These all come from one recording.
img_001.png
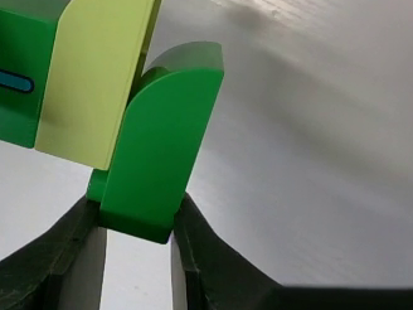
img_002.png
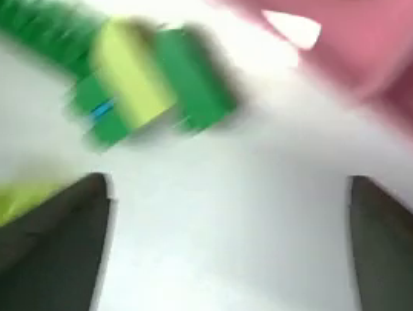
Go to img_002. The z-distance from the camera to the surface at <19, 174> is 31.3 centimeters.
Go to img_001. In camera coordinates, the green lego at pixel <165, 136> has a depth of 11.4 centimeters.
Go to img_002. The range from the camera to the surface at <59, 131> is 30.6 centimeters.
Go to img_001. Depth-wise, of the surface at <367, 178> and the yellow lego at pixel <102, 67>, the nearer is the yellow lego at pixel <102, 67>.
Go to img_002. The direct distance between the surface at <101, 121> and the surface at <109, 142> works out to 1.0 centimeters.
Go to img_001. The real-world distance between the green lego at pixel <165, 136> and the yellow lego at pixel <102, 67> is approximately 2.1 centimeters.
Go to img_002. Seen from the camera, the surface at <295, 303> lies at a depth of 29.2 centimeters.
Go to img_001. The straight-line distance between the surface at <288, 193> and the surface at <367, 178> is 3.1 centimeters.
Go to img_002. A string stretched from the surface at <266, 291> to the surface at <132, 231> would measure 7.2 centimeters.
